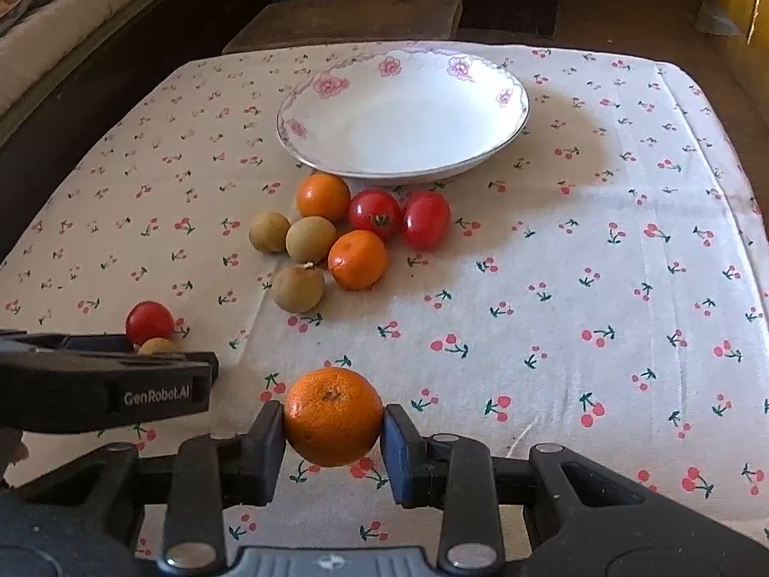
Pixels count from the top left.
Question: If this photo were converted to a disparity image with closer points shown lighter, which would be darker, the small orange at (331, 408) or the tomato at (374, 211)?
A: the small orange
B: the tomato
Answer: B

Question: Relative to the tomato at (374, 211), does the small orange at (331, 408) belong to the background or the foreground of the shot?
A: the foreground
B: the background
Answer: A

